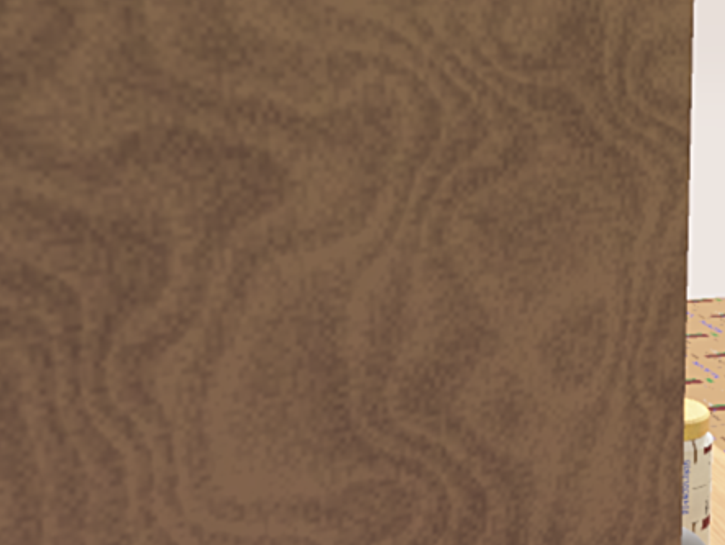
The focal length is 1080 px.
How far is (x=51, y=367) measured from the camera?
25.9 cm

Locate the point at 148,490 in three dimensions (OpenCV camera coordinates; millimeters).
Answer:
(-53, 54, 274)

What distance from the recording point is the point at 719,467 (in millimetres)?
897

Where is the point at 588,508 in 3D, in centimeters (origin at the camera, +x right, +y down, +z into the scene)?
(6.9, 7.2, 33.1)

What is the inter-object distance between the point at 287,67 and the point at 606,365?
0.134 m

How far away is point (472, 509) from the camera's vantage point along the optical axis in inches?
12.35

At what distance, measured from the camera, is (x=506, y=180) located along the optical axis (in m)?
0.299

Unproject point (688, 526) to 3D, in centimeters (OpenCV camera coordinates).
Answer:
(21.8, 17.0, 71.8)

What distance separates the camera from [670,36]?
0.313 meters

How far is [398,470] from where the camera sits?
0.990 ft

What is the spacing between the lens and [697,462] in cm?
71.2

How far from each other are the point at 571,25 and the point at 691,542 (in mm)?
443

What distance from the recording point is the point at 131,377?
26.7 cm

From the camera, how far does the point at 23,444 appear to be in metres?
0.260
